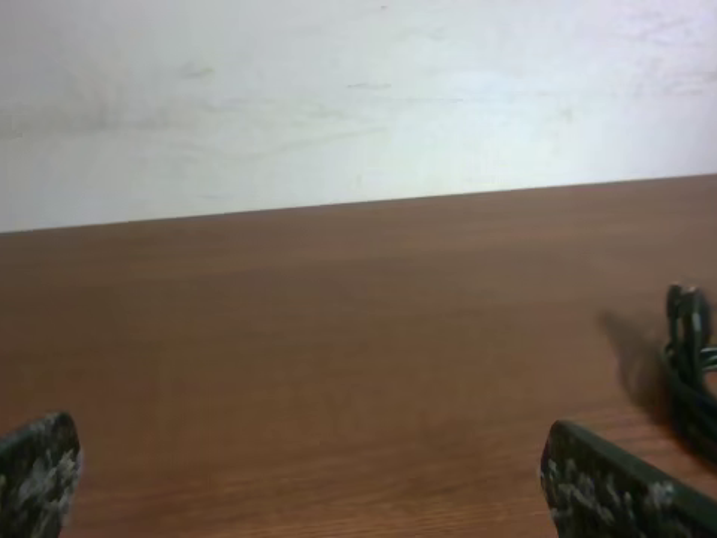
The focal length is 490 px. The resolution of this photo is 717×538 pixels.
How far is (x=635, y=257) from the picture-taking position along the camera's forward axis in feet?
1.670

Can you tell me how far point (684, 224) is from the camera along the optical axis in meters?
0.578

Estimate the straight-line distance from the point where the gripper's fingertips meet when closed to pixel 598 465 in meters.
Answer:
0.049

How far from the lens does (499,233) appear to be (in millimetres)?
556

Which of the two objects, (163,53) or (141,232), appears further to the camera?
(141,232)

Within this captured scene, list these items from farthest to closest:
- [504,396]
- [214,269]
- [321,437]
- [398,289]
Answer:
1. [214,269]
2. [398,289]
3. [504,396]
4. [321,437]

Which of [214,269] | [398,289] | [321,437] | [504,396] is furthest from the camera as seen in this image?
[214,269]

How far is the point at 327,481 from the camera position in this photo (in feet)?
0.912

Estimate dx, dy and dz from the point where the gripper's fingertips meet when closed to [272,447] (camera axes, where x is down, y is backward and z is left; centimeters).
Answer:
(7.7, -20.3, 4.5)

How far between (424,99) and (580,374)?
370 millimetres

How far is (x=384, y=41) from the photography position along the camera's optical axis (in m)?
0.549

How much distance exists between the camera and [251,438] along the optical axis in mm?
303

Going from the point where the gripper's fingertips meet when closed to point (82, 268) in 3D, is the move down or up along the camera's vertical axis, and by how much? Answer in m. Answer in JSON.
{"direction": "up", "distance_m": 0.035}

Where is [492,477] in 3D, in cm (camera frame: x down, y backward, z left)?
(12.0, -28.4, -7.6)

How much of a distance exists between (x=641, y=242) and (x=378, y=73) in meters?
0.342

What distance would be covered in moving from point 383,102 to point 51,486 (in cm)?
56.1

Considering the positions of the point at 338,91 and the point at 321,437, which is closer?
the point at 321,437

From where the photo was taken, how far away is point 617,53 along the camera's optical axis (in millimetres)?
607

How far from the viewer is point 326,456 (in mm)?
292

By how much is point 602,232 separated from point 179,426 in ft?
1.586

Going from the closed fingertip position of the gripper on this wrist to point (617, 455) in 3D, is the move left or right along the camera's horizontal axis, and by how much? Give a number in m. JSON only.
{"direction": "right", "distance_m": 0.050}

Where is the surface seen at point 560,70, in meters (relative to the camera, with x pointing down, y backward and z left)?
(-0.240, -0.605, -0.244)

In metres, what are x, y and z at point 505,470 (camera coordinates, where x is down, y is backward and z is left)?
(0.117, -0.288, -0.085)

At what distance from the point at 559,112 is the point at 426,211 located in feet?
0.695

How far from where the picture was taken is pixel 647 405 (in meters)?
0.335

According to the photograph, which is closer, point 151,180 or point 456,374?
point 456,374

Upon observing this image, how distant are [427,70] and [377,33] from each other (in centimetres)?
7.4
